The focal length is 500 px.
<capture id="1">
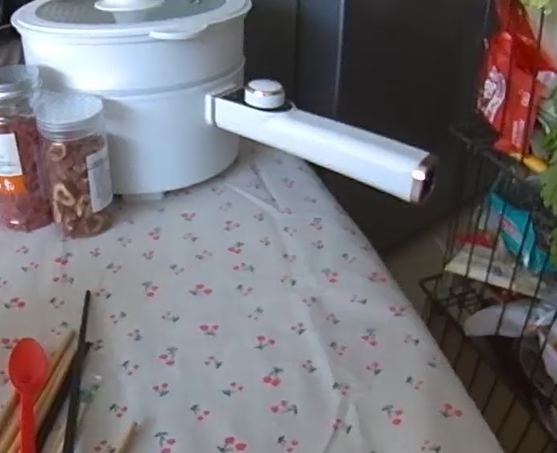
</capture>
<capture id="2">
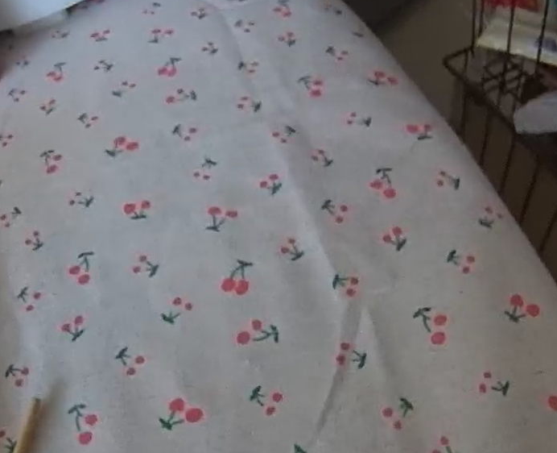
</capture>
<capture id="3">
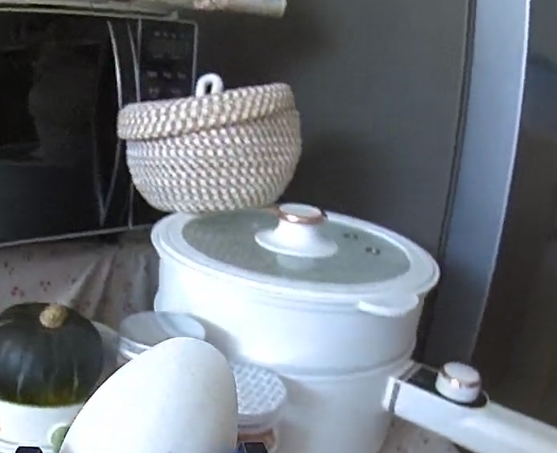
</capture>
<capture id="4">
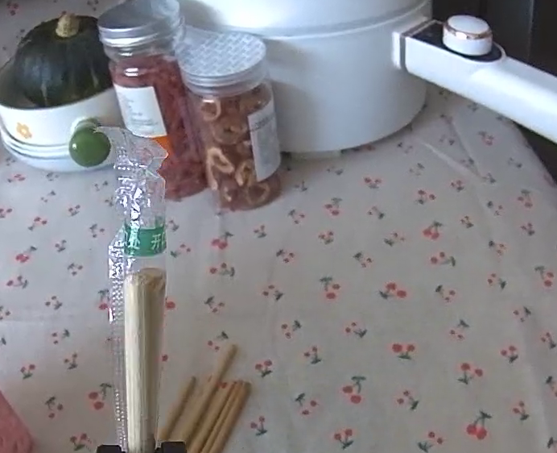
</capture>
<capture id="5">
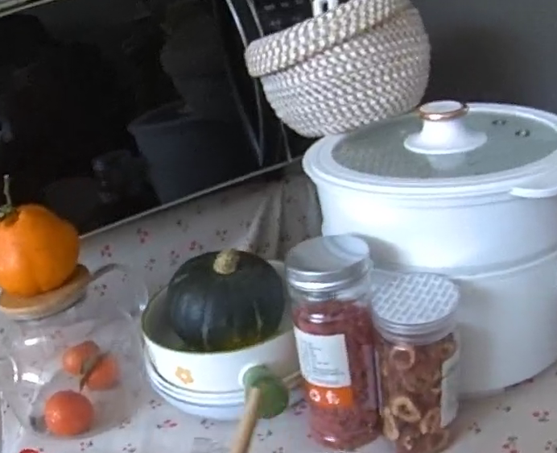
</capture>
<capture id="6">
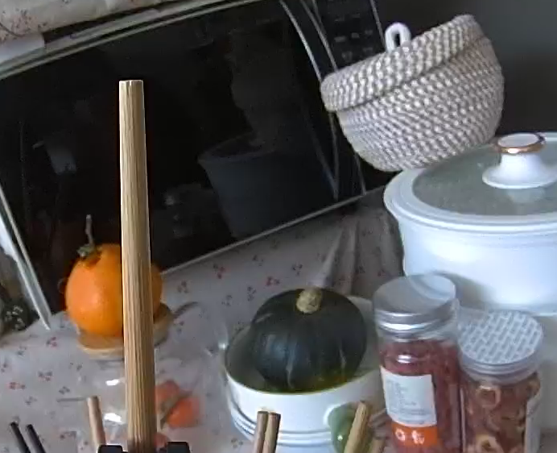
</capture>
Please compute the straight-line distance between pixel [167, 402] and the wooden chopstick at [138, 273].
about 44.3 centimeters
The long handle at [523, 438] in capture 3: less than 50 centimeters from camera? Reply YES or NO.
YES
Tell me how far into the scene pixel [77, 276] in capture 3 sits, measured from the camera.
about 67.5 centimeters
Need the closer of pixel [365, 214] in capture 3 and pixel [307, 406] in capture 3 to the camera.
pixel [307, 406] in capture 3
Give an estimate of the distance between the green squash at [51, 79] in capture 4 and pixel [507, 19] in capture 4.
about 47.6 centimeters
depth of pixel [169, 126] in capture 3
about 48.9 centimeters
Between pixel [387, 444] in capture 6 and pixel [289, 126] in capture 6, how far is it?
about 34.8 centimeters
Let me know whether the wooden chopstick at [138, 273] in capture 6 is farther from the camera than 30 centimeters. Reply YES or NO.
NO
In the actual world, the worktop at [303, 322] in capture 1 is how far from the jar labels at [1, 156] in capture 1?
about 29.5 centimeters
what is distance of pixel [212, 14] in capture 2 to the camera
about 37.9 centimeters
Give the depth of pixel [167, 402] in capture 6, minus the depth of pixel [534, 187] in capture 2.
8.2 centimeters
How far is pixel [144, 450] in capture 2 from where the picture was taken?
about 22.0 centimeters
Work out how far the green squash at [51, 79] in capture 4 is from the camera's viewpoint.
about 46.1 centimeters
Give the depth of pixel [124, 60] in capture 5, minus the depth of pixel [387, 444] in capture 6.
11.6 centimeters
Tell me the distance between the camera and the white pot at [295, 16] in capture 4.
about 39.0 centimeters
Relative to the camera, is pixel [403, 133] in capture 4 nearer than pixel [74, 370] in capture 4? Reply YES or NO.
NO
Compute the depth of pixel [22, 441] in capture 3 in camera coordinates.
about 38.4 centimeters
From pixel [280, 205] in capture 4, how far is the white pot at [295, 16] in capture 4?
about 14.1 centimeters
